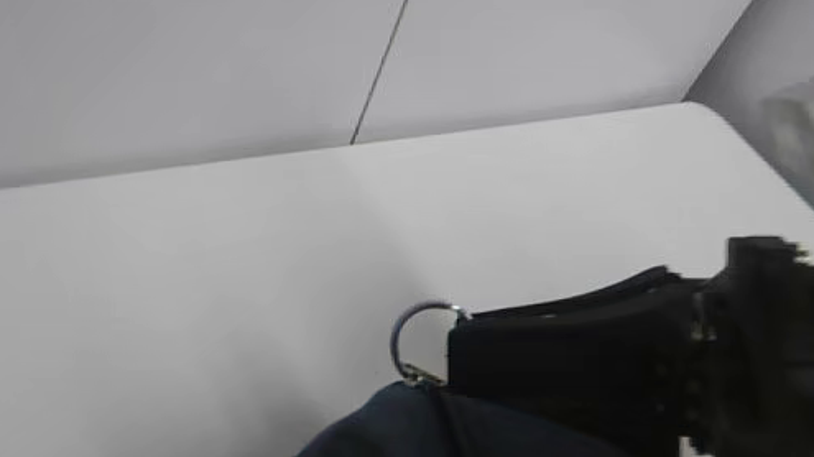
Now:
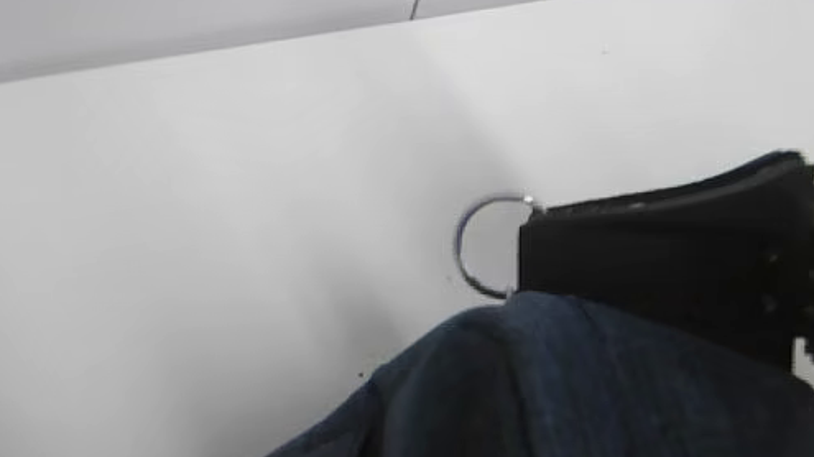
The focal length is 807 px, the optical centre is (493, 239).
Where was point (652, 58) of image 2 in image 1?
[566, 182]
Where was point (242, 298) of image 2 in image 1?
[178, 391]
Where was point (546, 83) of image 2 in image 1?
[470, 201]
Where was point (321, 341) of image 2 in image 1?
[250, 432]
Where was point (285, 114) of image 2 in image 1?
[229, 224]
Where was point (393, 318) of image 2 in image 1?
[319, 412]
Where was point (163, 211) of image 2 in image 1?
[109, 309]
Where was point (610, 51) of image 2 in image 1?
[529, 175]
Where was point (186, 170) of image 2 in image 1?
[134, 272]
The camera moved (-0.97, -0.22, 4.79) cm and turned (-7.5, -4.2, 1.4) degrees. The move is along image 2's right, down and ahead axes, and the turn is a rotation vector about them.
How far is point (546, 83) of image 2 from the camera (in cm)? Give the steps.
In image 1: (470, 201)
Lens distortion: small
With the camera's turn undone = (470, 201) rotated by (7.5, 4.2, -1.4) degrees = (527, 94)
Parallax in x = 527 - 546 = -19 px
Pixels from centre = 527 - 493 = 34 px
Depth = (focal length × move right - pixels from centre × move ahead) / parallax = (807 × (-0.97) - 34 × 4.79) / (-19) = (-782.79 - 162.86) / (-19) = -945.65 / (-19) = 49.8 cm
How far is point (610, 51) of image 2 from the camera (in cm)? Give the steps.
In image 1: (529, 175)
Lens distortion: small
With the camera's turn undone = (529, 175) rotated by (7.5, 4.2, -1.4) degrees = (587, 65)
Parallax in x = 587 - 610 = -23 px
Pixels from centre = 587 - 493 = 94 px
Depth = (focal length × move right - pixels from centre × move ahead) / parallax = (807 × (-0.97) - 94 × 4.79) / (-23) = (-782.79 - 450.26) / (-23) = -1233.05 / (-23) = 53.6 cm
